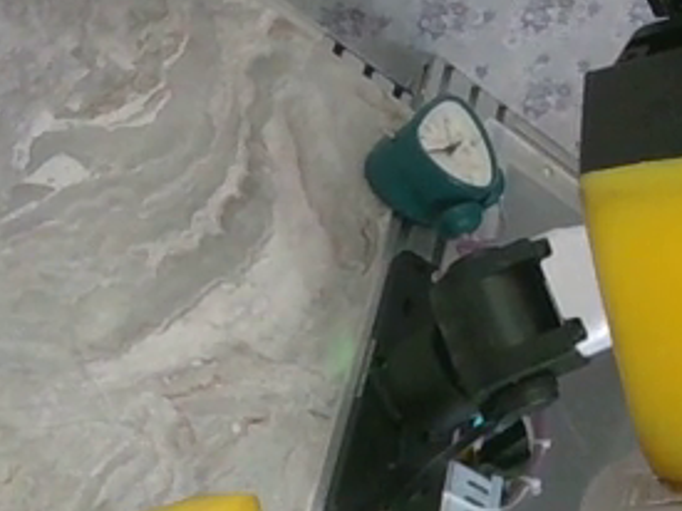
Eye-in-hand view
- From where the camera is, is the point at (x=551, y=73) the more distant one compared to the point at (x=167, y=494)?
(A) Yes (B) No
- A
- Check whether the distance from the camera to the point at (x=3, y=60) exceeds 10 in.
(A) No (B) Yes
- B
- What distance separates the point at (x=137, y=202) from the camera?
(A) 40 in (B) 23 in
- B
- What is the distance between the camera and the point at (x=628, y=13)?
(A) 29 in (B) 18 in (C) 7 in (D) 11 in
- A
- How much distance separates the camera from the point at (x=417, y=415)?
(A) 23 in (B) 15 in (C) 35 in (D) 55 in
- A
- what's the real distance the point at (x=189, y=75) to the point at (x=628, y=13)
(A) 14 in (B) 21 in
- A
